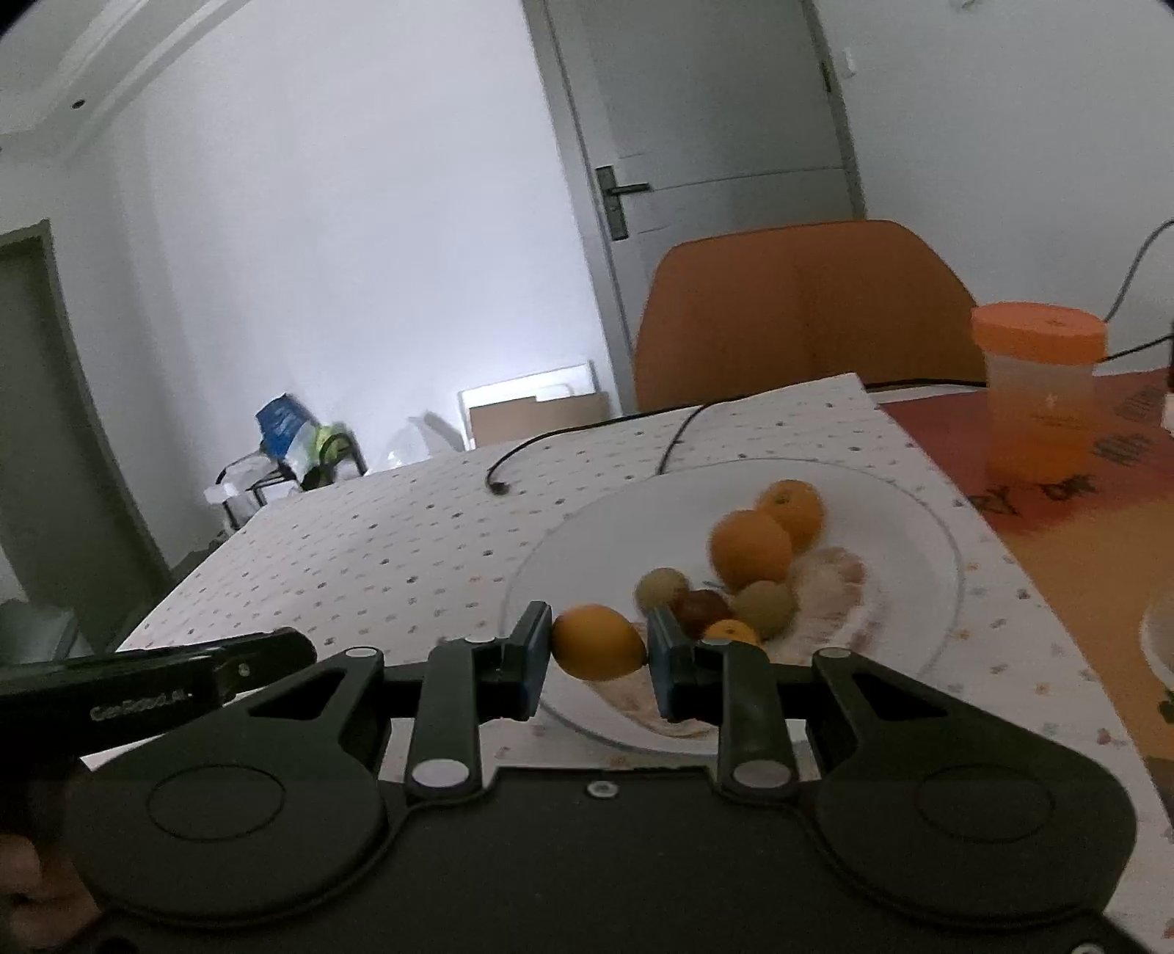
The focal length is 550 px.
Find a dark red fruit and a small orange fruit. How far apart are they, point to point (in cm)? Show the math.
Dark red fruit: at (701, 610), depth: about 23.0 cm
Small orange fruit: at (599, 641), depth: about 12.2 cm
Difference across the image: about 4.7 cm
Depth difference = 23.0 - 12.2 = 10.8 cm
Straight-line distance = sqrt(difference across the image^2 + depth difference^2) = sqrt(4.7^2 + 10.8^2) = 11.8 cm
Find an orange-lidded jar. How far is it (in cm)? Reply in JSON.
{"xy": [1039, 390], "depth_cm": 25.2}
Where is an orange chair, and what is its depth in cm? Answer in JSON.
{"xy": [800, 309], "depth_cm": 65.7}
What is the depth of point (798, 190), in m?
1.39
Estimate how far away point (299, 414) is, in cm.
178.8
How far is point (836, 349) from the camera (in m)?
0.65
